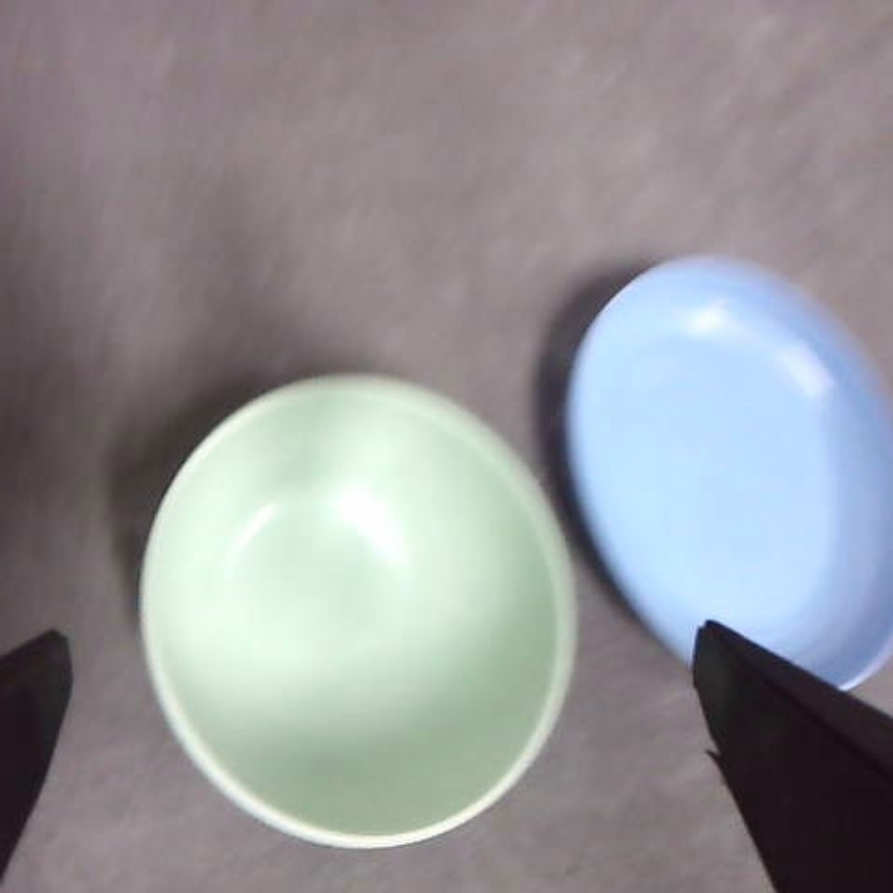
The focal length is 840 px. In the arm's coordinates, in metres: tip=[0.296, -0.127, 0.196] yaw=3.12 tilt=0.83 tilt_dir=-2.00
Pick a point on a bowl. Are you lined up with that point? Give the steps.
Bowl: pixel (356, 611)
Spot straight below the gripper: (177, 730)
Error right in the picture ~ 0.059 m
Error up in the picture ~ 0.041 m
Picture right, in the arm's axes = (cos(yaw), sin(yaw)) = (cos(3.12), sin(3.12)) = (-1.000, 0.022)
Picture up, in the arm's axes = (-sin(yaw), cos(yaw)) = (-0.022, -1.000)
Move = error right * picture right + error up * picture up = 0.059 * (-1.000, 0.022) + 0.041 * (-0.022, -1.000) = (-0.060, -0.040) m
Target = tip + move = (0.296, -0.127) + (-0.060, -0.040) = (0.236, -0.167) m
Length of the move = sqrt((-0.060)**2 + (-0.040)**2) = 0.072 m
Lined up (within 0.02 m)? 0.072 >= 0.02, so no
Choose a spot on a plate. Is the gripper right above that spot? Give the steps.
Plate: pixel (746, 467)
Spot straight below the gripper: (177, 730)
Error right in the picture ~ 0.253 m
Error up in the picture ~ 0.122 m
Picture right, in the arm's axes = (cos(yaw), sin(yaw)) = (cos(3.12), sin(3.12)) = (-1.000, 0.022)
Picture up, in the arm's axes = (-sin(yaw), cos(yaw)) = (-0.022, -1.000)
Move = error right * picture right + error up * picture up = 0.253 * (-1.000, 0.022) + 0.122 * (-0.022, -1.000) = (-0.256, -0.116) m
Target = tip + move = (0.296, -0.127) + (-0.256, -0.116) = (0.040, -0.243) m
Length of the move = sqrt((-0.256)**2 + (-0.116)**2) = 0.281 m
Lined up (within 0.02 m)? 0.281 >= 0.02, so no
